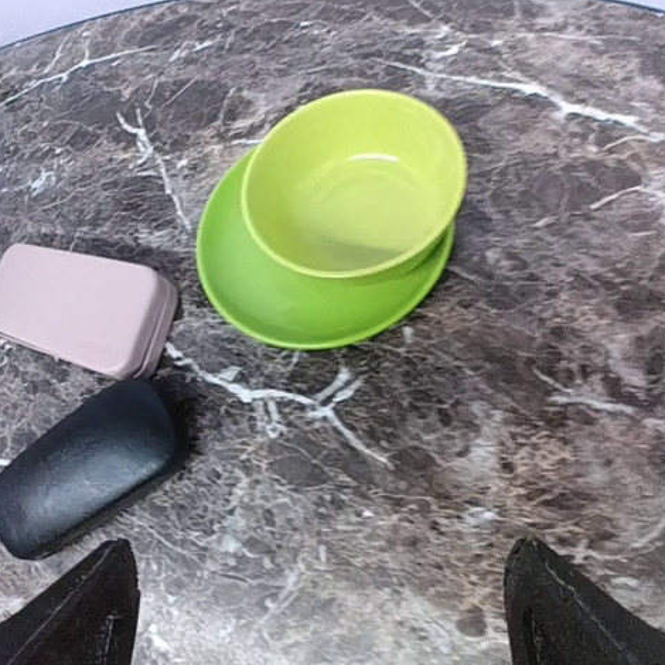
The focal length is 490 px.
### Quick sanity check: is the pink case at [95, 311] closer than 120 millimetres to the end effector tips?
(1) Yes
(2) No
2

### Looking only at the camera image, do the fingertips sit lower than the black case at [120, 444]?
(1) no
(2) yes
2

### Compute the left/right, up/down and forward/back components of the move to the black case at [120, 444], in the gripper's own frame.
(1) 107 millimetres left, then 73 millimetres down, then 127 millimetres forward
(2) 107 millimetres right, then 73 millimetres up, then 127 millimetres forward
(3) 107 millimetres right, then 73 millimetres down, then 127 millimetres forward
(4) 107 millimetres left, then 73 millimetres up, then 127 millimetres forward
1

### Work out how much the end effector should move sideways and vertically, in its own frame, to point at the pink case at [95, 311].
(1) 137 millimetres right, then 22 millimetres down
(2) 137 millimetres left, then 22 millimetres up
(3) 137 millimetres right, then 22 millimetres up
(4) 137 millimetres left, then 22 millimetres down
4

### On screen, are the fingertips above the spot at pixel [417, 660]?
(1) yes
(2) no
1

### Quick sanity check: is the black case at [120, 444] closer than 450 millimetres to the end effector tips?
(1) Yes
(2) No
1

